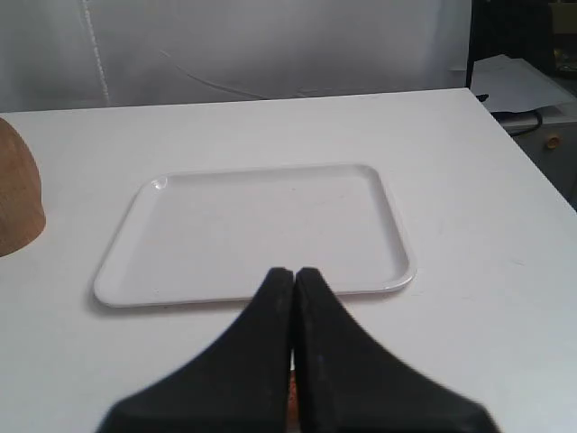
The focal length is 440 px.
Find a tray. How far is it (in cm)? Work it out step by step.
Pixel: (262, 226)
Edge pixels: (112, 242), (400, 226)
Size in the image = √((400 − 112)² + (242 − 226)²) = 288 px
True size ≈ 27.1 cm
Depth = focal length × true size ÷ size in the image = 440 × 27.1 ÷ 288 = 41.4 cm
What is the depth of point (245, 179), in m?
0.505
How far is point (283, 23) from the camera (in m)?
0.735
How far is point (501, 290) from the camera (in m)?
0.354
